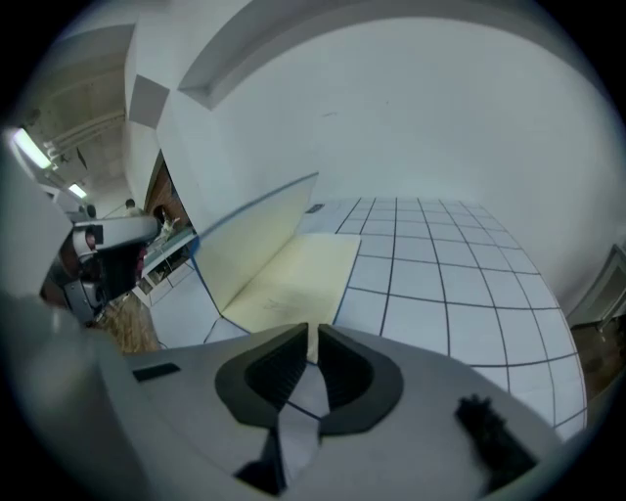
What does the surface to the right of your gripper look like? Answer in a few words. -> White tiles with dark grid lines
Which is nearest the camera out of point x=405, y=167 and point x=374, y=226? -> point x=374, y=226
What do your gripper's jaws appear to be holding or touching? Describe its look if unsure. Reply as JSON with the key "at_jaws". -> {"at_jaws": "the near edge of the open cream item, or nothing; it is unclear whether they touch"}
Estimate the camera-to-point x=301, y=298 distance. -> approx. 0.177 m
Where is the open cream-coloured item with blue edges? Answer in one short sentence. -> It is on the white tiled surface, in front of the gripper.
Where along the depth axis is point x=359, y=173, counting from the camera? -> approx. 0.445 m
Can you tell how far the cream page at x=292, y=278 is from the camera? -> approx. 0.209 m
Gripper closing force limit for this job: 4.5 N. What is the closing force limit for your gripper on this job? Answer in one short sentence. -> The gripper's closing force limit is 4.5 N.
